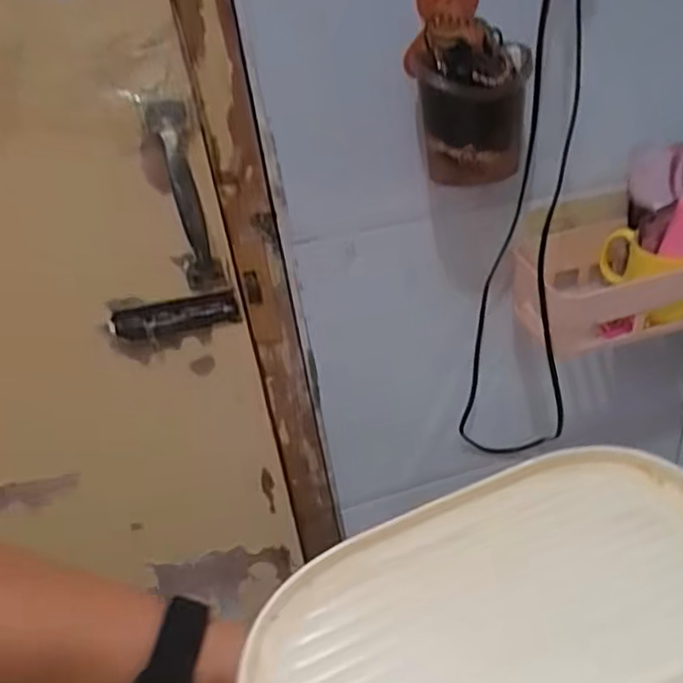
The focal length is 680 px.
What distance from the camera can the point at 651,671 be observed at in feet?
0.729

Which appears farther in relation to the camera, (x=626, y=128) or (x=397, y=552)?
(x=626, y=128)

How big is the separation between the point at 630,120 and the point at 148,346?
1.612ft

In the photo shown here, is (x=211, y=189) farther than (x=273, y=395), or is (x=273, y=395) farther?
(x=273, y=395)

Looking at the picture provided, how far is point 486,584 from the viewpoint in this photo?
0.835ft

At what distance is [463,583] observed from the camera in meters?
0.256

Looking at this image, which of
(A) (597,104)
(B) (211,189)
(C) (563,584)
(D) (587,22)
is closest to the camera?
(C) (563,584)

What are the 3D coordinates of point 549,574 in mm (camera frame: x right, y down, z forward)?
(82, 93, 254)

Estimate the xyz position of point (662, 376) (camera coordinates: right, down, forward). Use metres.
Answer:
(0.365, 0.040, 0.738)

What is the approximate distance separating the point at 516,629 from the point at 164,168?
1.299 ft

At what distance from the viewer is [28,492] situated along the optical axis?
1.935ft

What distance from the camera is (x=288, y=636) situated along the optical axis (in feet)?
0.819

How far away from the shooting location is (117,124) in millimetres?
483

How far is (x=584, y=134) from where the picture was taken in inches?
25.84

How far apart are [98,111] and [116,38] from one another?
1.79 inches

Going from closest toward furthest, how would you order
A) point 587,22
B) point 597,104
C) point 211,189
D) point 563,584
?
point 563,584, point 211,189, point 587,22, point 597,104

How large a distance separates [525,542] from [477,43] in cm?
37.6

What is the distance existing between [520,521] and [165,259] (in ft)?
1.707

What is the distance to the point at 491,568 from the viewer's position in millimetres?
260

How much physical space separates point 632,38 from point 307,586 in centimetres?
56.6

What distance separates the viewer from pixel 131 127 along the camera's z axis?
0.487m

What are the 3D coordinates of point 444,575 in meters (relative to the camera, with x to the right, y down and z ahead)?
(0.041, 0.093, 0.260)
